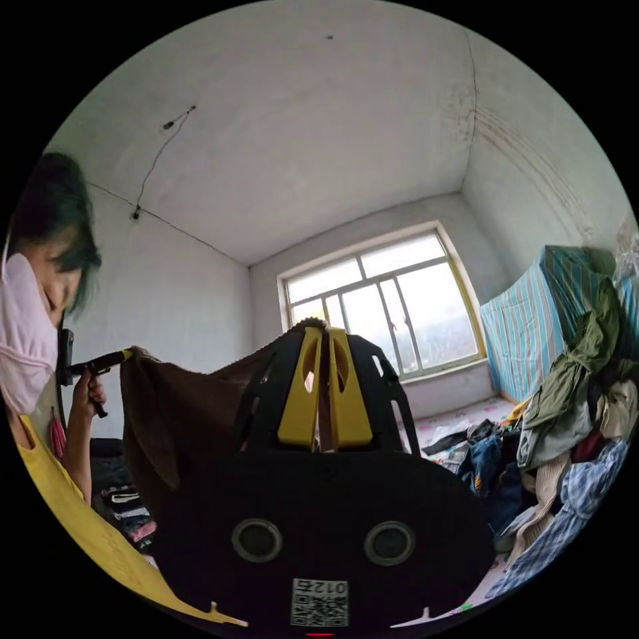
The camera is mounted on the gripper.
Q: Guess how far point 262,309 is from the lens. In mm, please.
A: It's roughly 3089 mm from the lens.
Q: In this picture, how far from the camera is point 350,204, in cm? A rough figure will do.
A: About 234 cm.
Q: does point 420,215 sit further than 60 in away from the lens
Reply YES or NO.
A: YES
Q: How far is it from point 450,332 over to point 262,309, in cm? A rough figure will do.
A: roughly 286 cm
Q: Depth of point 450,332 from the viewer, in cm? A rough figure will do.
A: It's roughly 203 cm from the lens.
